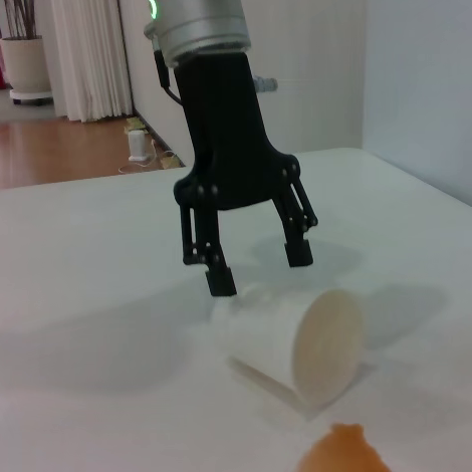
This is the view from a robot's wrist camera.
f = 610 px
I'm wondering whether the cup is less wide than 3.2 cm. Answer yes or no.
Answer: No.
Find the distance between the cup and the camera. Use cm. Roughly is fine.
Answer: 35 cm.
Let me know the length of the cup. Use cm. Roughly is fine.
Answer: 9 cm.
